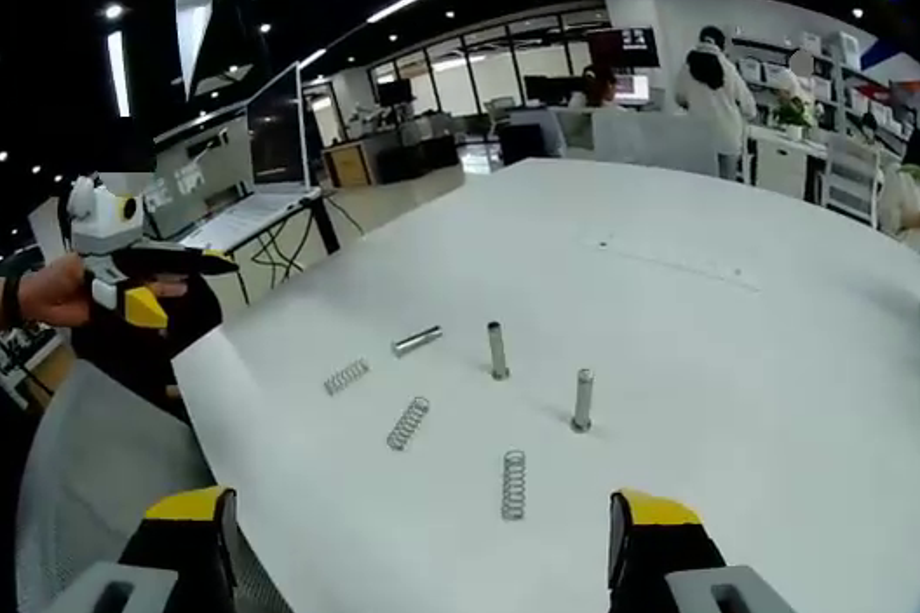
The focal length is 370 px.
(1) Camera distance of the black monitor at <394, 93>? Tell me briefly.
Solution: About 169.7in from the camera.
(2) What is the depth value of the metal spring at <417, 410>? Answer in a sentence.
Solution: It's about 13.3in away.
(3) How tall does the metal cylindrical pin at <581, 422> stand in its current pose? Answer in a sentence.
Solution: It's 2.2in tall.
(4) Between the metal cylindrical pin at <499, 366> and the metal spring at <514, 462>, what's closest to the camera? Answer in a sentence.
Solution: It looks like the metal spring is nearer.
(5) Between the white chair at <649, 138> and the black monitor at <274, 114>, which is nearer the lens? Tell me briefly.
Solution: The black monitor, I think.
